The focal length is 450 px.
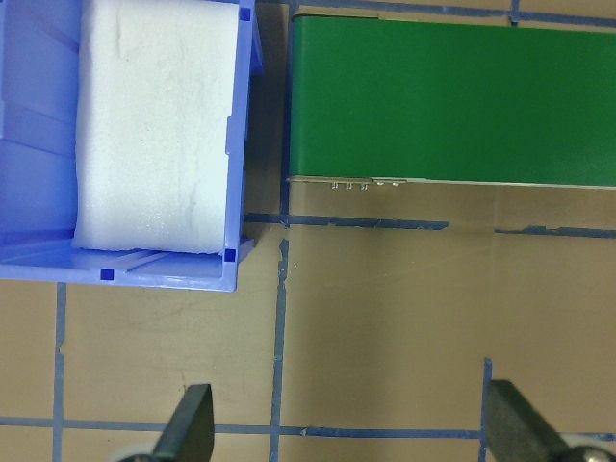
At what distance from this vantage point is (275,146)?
1.598 feet

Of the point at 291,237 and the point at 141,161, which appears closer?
the point at 141,161

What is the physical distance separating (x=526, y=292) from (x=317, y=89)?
325mm

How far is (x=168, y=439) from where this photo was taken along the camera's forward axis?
11.3 cm

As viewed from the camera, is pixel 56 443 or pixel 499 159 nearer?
pixel 499 159

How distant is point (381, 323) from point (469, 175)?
18.9cm

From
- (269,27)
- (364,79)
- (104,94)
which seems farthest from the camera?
(269,27)

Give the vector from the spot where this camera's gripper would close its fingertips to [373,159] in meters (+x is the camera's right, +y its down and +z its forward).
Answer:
(0.047, -0.126, 0.258)

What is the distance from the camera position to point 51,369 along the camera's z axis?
0.487m

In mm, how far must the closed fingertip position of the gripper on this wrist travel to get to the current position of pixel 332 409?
371

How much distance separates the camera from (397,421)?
507 mm

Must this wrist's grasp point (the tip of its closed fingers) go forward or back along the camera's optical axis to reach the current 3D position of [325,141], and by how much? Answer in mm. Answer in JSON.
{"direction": "forward", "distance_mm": 257}

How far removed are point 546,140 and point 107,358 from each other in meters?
0.506

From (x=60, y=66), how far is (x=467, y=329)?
499 millimetres

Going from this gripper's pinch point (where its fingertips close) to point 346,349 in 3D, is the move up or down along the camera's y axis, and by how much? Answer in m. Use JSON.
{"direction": "down", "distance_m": 0.074}

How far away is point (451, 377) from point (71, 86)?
0.507 metres

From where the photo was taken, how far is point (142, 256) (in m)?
0.428

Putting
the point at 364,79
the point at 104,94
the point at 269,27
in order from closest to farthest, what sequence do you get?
1. the point at 364,79
2. the point at 104,94
3. the point at 269,27

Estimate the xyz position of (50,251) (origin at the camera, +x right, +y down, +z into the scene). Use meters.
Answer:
(-0.241, 0.018, 0.414)

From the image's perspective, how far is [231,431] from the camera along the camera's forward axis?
19.65 inches

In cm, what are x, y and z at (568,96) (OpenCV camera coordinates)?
(24.7, -13.1, 42.7)

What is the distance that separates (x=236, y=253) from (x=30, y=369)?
31.2cm

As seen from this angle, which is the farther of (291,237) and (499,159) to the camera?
(291,237)

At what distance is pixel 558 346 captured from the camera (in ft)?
1.680

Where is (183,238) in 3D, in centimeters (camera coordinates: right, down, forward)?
(-12.9, 0.5, 45.3)

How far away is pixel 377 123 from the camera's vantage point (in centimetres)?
41.8

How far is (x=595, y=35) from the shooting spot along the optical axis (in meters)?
0.427
